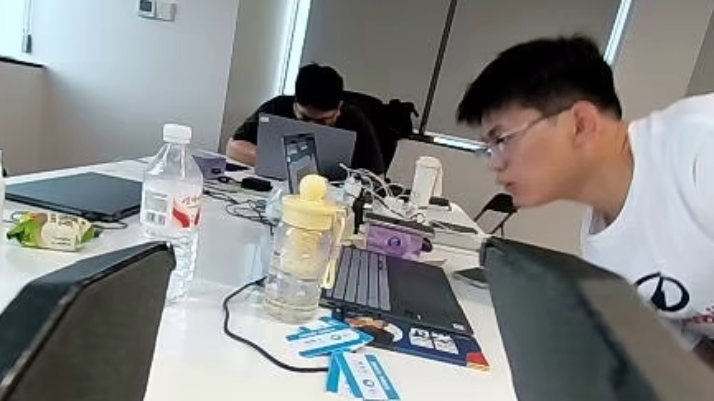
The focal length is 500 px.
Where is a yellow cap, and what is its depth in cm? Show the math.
Pixel: (305, 210)
Endpoints: (299, 194), (332, 224)
Apparent span = √((332 − 299)² + (224 − 194)²) = 45 px
True span ≈ 5.8 cm
Depth = focal length × true span / apparent span = 500 × 5.8 / 45 = 64.4 cm
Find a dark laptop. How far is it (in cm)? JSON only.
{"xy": [396, 291], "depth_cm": 84.3}
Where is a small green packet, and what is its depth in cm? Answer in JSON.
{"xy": [37, 230], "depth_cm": 73.0}
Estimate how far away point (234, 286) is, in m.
0.737
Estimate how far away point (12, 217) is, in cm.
82.4
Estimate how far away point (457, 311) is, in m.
0.822
